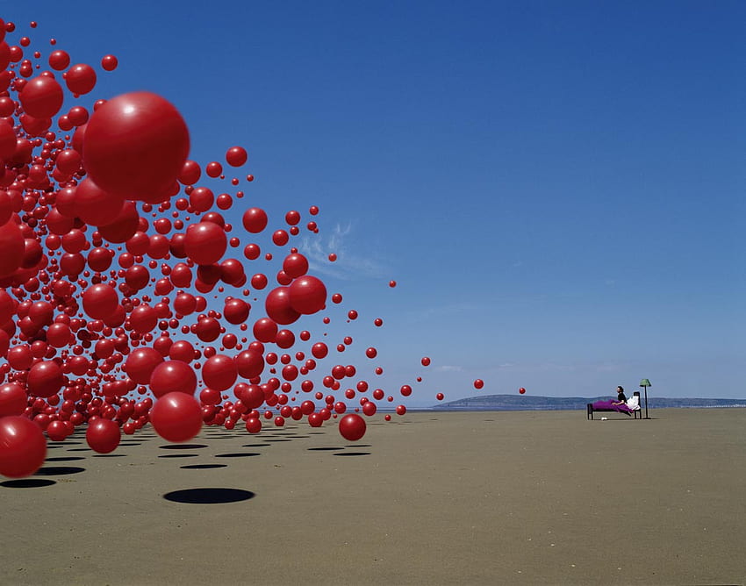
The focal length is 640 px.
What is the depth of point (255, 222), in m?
7.508
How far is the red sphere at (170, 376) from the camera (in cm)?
509.4
